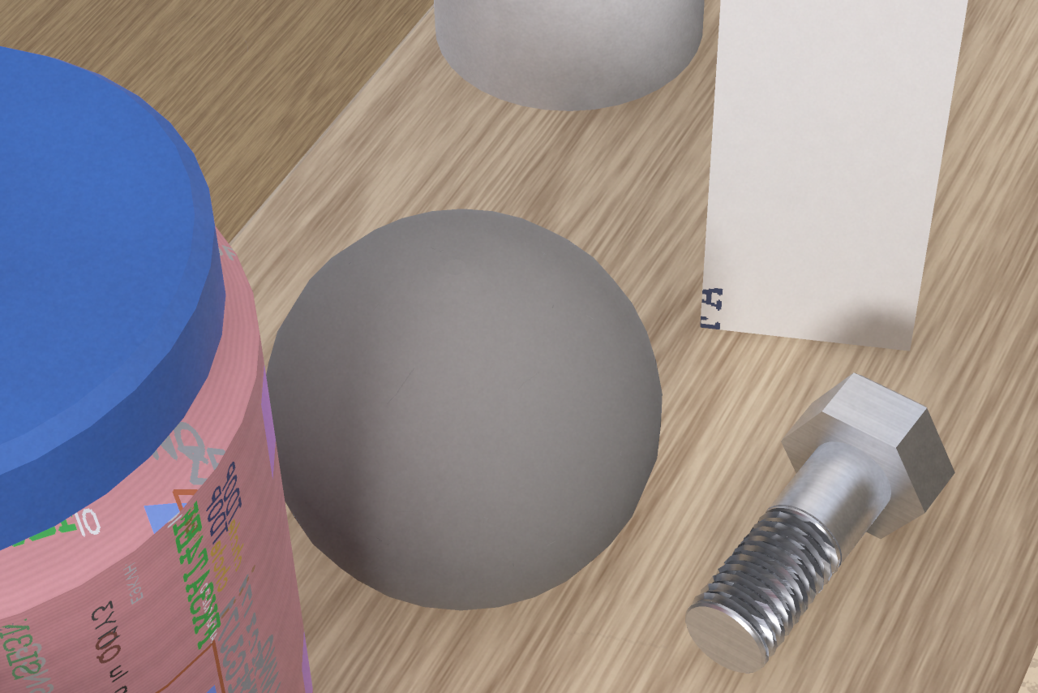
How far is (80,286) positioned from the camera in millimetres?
239

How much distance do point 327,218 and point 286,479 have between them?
0.11 metres

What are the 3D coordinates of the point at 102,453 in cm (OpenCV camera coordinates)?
(-4.4, 1.1, 23.2)

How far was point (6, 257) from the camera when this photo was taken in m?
0.24

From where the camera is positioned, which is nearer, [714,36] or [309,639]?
[309,639]

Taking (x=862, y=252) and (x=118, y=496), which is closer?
(x=118, y=496)

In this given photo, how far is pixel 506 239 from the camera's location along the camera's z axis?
0.35 meters

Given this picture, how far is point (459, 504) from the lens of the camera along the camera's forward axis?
0.34 meters

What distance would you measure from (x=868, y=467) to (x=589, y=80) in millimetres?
126

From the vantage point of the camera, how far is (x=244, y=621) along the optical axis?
0.27m

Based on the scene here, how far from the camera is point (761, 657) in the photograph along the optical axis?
356 millimetres

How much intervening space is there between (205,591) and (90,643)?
0.02m

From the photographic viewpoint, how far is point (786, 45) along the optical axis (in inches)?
14.61

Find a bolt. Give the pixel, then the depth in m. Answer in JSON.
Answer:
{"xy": [821, 516], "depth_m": 0.367}

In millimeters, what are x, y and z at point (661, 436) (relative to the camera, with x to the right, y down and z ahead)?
(26, 17, 406)

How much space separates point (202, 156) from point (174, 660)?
1329mm

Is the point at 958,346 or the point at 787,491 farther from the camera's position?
the point at 958,346

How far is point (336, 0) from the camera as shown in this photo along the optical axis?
5.518 feet
